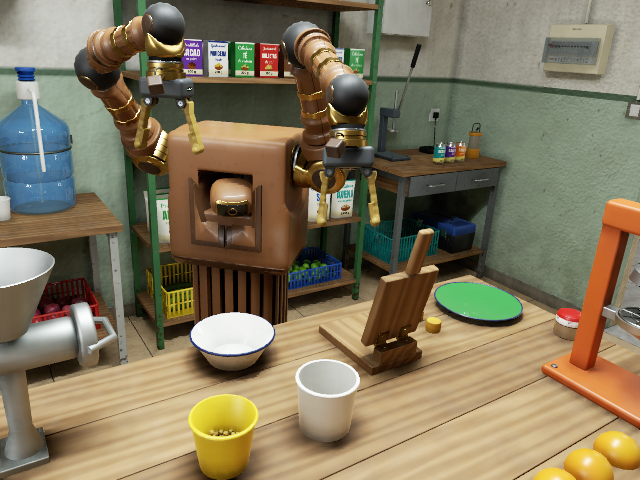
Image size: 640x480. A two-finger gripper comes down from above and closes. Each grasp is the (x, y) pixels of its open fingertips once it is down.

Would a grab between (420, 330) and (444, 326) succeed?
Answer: Yes

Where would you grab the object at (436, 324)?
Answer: [[421, 326], [444, 330]]

